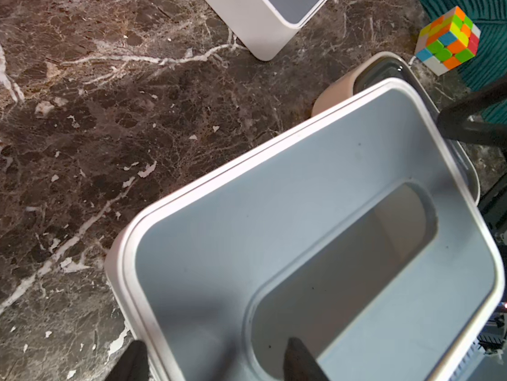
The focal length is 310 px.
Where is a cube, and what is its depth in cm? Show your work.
Pixel: (448, 39)
Endpoints: (433, 21), (461, 63)
Apparent span = sqrt((461 - 433)^2 + (63 - 21)^2) = 50 px
Real span ≈ 7.3 cm
Depth = focal length * real span / apparent span = 310 * 7.3 / 50 = 45.3 cm
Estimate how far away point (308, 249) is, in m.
0.124
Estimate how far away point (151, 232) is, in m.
0.101
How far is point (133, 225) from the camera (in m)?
0.100
